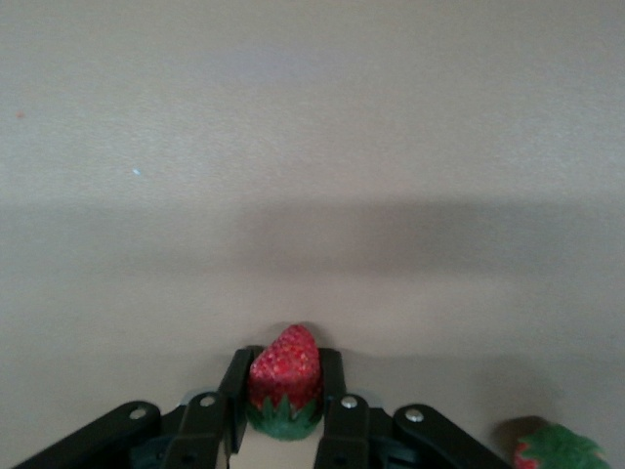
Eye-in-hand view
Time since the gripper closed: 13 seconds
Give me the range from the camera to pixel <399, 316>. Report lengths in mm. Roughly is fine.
156 mm
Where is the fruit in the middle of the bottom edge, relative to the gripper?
between its two fingers
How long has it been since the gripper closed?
13 seconds
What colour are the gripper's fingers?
black
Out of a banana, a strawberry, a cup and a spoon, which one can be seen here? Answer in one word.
strawberry
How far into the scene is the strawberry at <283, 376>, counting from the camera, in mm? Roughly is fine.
134 mm
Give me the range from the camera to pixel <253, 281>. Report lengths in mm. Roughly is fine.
157 mm
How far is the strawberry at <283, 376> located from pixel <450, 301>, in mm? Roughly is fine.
74 mm
